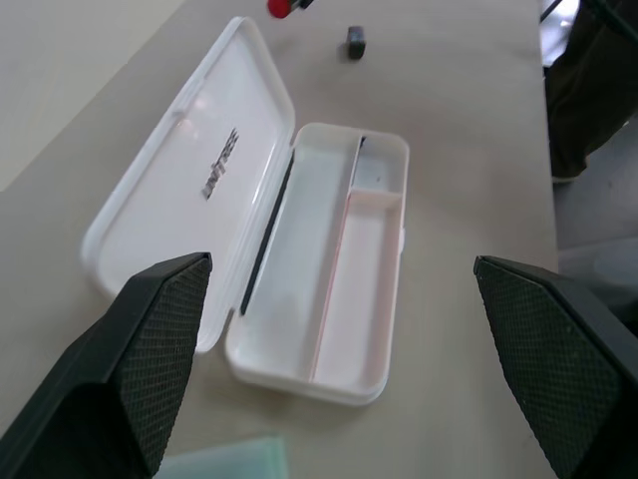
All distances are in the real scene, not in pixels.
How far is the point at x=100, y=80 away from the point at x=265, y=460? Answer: roughly 0.363 metres
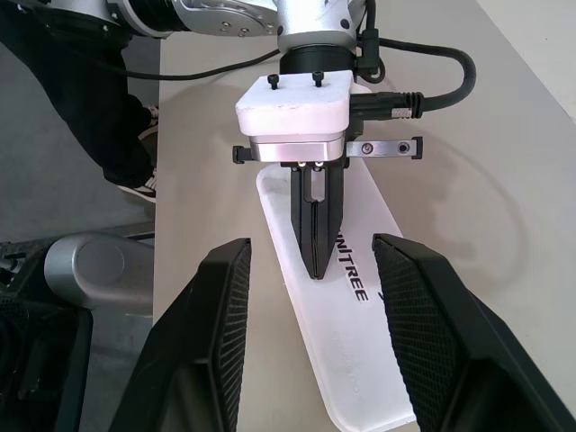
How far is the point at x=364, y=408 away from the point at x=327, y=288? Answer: roughly 0.077 metres
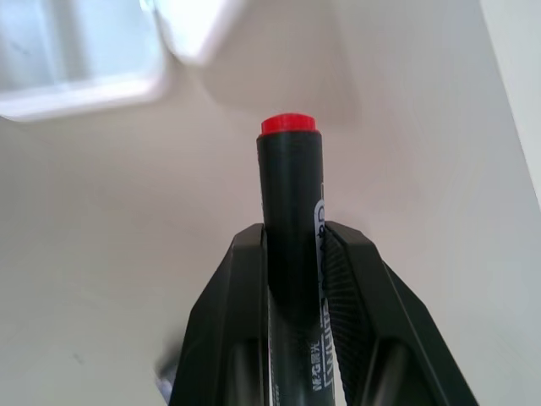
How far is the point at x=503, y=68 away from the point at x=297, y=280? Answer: roughly 0.227 metres
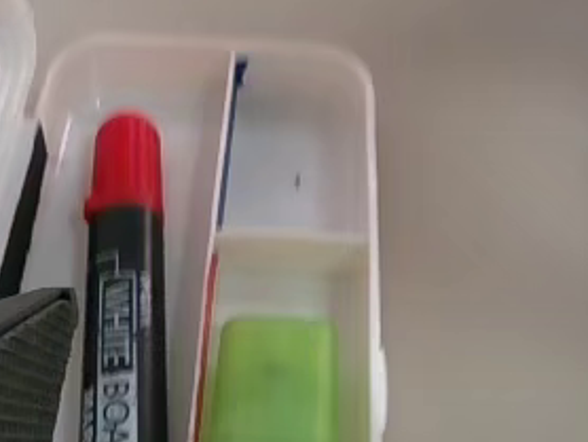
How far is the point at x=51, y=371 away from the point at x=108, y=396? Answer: roughly 0.069 metres
